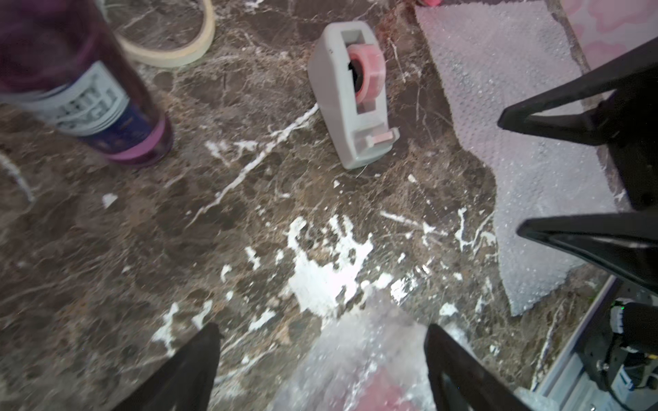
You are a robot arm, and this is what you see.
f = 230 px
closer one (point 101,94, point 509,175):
point 101,94
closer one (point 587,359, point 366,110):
point 366,110
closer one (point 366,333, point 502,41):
point 366,333
